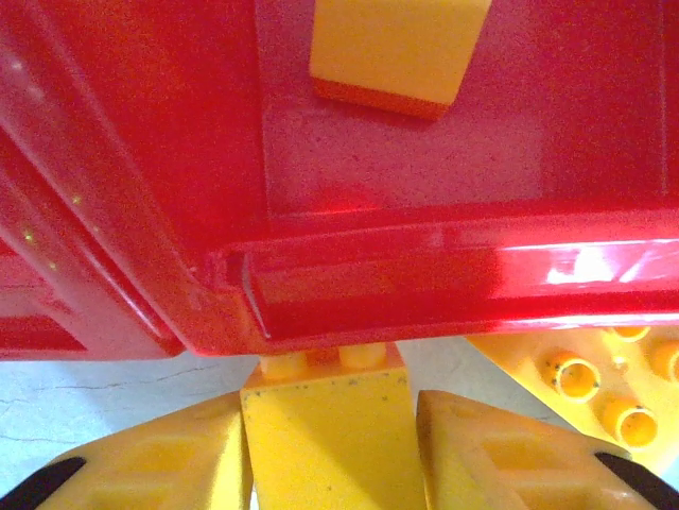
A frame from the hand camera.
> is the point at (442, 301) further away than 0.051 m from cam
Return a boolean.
true
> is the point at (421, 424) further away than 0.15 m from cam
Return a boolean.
false
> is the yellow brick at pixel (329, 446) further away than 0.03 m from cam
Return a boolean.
true
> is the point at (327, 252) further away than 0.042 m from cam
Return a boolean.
true
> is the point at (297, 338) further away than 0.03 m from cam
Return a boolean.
true
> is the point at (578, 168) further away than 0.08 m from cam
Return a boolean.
true
